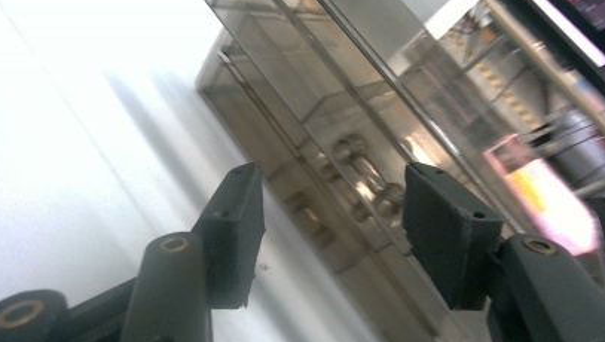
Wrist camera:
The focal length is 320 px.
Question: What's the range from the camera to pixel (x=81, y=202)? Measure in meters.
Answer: 0.144 meters.

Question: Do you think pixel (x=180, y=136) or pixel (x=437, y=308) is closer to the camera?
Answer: Pixel (x=437, y=308).

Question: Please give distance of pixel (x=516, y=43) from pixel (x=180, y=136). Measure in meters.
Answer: 1.360 meters.

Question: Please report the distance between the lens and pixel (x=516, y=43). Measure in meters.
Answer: 1.156 meters.

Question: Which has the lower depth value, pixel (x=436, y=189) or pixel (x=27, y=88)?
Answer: Pixel (x=436, y=189).

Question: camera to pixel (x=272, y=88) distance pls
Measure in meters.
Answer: 0.180 meters.

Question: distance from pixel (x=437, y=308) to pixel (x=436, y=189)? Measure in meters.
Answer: 0.112 meters.

